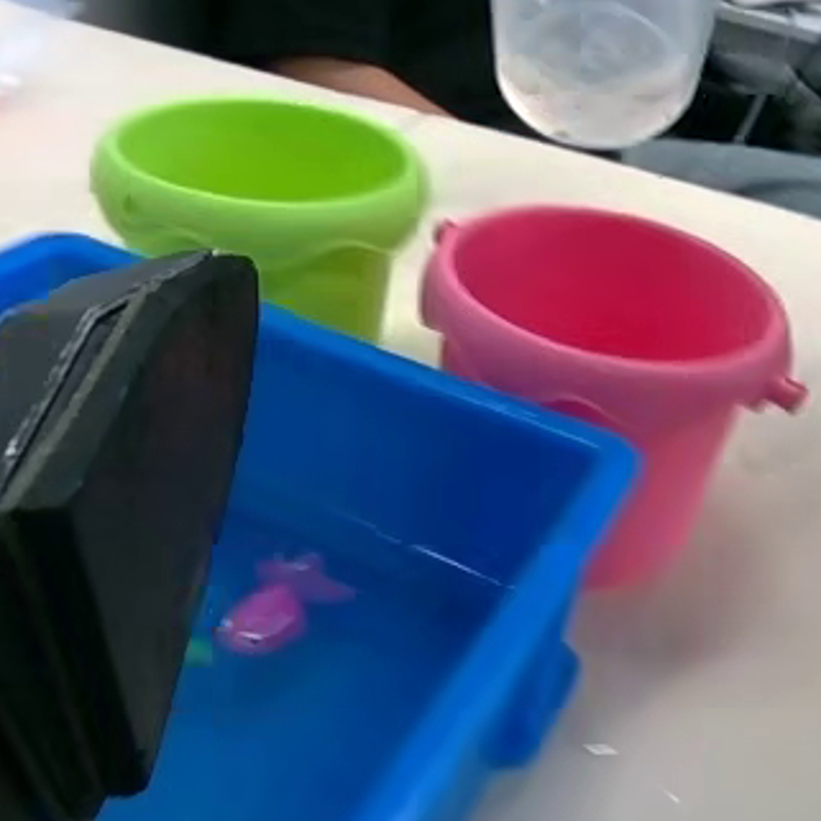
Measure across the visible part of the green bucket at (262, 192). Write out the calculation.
Actual span ~ 10.7 cm
Endpoints: (107, 136), (402, 243)
Apparent span = sqrt((402 - 107)**2 + (243 - 136)**2) = 314 px
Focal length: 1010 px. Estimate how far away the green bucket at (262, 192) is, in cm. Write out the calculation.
Distance = focal length * actual span / apparent span = 1010 * 10.7 / 314 = 34.4 cm
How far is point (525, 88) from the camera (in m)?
0.39
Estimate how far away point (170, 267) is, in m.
0.08
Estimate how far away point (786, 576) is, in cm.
33.6
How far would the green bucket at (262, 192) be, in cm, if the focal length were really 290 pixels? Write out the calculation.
Distance = focal length * actual span / apparent span = 290 * 10.7 / 314 = 9.9 cm
